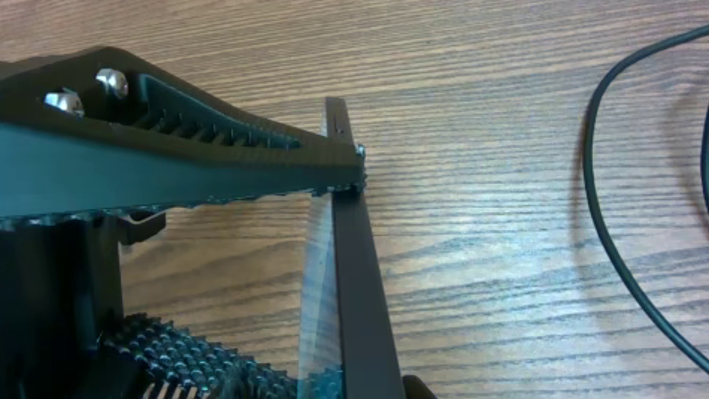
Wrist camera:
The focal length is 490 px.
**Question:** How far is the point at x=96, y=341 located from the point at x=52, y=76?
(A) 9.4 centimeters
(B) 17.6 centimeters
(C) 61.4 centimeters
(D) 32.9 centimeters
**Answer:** A

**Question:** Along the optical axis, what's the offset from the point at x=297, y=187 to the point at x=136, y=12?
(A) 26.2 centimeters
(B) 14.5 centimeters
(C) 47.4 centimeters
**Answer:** A

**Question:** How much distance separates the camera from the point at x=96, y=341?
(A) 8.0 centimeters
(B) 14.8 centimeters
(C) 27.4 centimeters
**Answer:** B

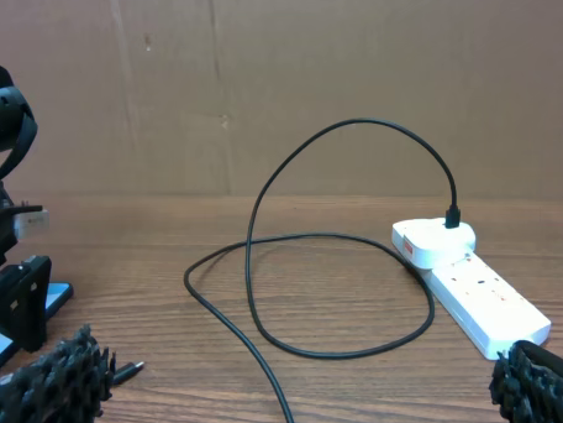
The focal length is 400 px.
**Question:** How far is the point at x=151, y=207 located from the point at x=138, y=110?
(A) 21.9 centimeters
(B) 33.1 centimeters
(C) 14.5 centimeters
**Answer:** C

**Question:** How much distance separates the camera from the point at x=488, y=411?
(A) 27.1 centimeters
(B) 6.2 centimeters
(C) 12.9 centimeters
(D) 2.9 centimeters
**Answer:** A

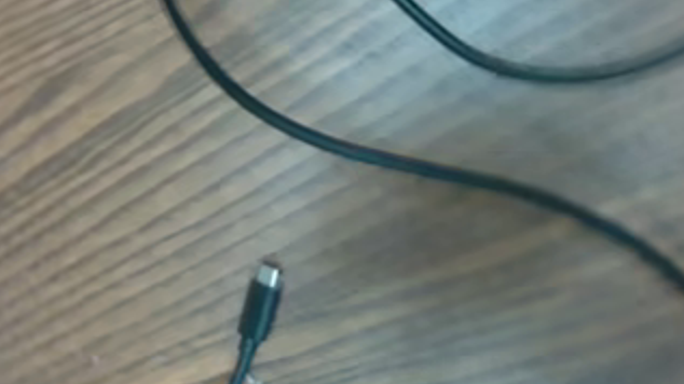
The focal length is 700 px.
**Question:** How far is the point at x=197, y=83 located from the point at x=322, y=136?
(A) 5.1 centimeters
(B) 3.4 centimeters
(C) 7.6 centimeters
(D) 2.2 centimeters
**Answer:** A

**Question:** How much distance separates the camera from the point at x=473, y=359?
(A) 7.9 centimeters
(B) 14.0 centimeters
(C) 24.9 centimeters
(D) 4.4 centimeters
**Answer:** C

